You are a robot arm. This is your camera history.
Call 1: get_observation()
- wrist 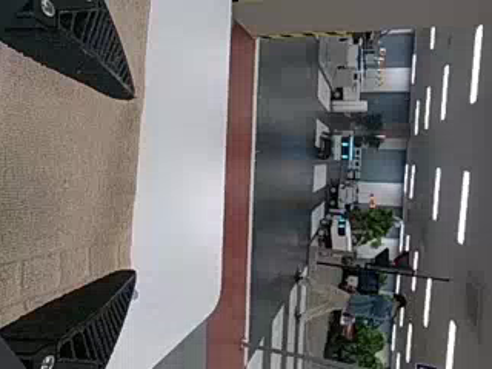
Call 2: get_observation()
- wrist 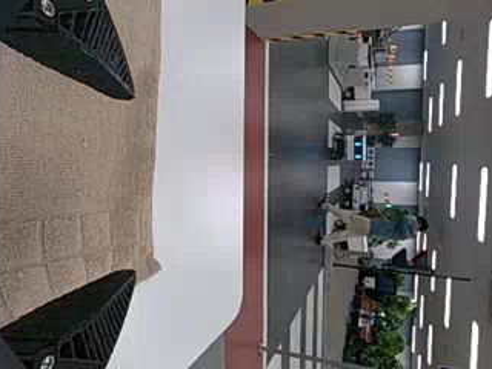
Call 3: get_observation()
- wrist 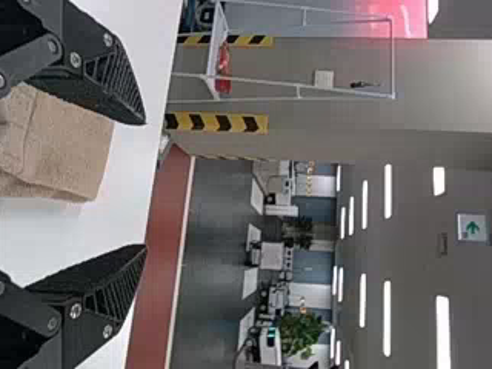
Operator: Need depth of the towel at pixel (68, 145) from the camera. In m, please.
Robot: approx. 0.36 m
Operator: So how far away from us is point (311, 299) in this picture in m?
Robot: approx. 12.62 m
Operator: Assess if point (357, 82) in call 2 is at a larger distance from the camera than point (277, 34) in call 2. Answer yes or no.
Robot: yes
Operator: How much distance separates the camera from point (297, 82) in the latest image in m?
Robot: approx. 2.26 m
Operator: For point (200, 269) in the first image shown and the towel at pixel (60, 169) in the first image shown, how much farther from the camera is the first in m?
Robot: approx. 0.25 m
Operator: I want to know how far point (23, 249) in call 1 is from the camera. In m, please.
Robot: approx. 0.25 m
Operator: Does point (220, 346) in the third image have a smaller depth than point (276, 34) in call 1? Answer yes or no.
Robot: no
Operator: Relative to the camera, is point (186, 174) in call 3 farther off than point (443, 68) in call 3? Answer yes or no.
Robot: yes
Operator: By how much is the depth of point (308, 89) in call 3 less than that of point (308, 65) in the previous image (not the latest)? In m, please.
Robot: 2.54 m
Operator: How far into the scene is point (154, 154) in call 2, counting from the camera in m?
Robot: approx. 0.34 m
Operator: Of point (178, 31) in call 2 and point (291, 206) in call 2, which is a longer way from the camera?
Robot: point (291, 206) in call 2
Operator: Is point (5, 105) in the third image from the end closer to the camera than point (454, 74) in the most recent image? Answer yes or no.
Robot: yes
